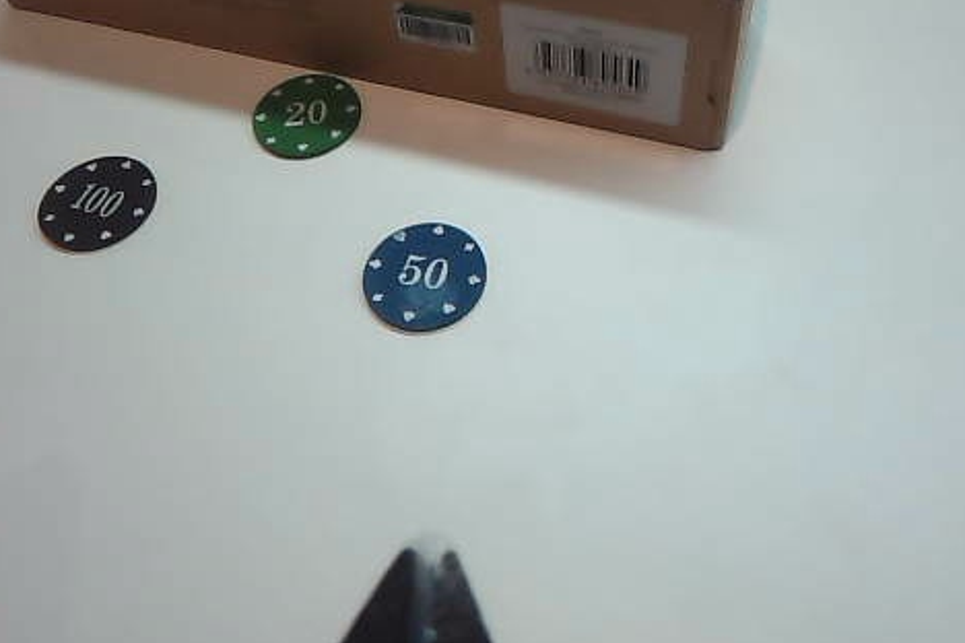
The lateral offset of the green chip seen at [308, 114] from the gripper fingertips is 0.070m left.
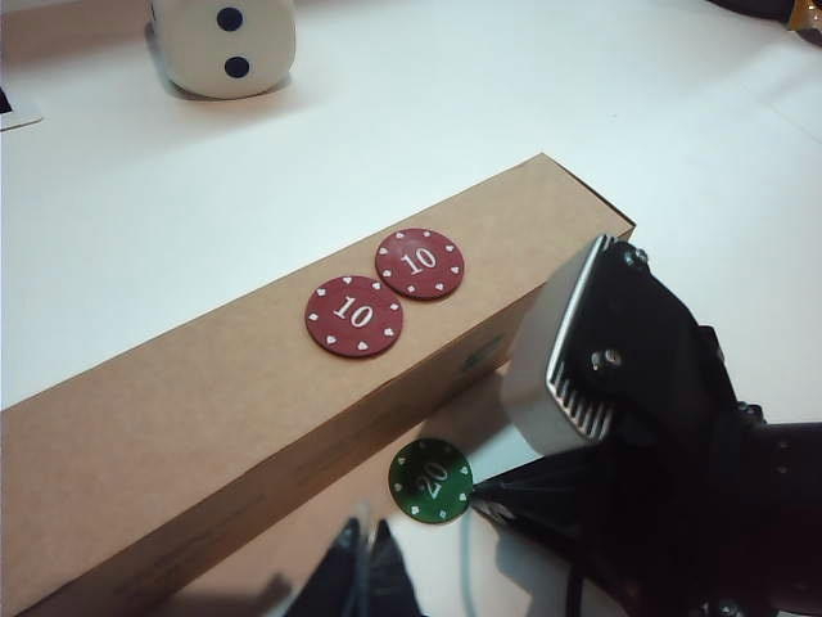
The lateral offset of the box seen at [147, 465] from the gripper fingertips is 0.079m left.
